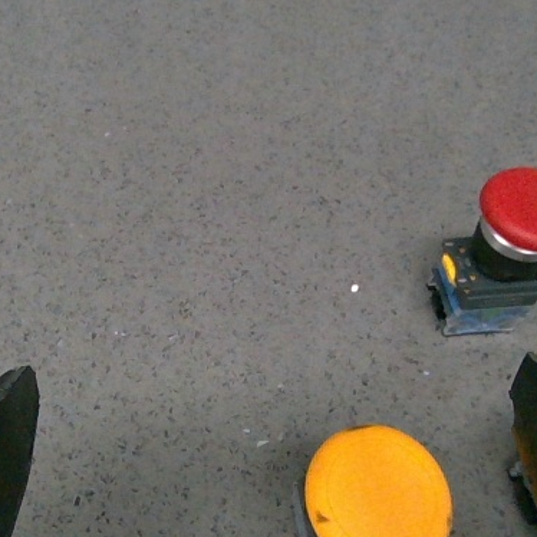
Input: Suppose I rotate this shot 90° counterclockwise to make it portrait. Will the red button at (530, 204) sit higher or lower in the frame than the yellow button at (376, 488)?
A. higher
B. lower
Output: A
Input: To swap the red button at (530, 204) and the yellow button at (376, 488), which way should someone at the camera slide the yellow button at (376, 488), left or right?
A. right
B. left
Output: A
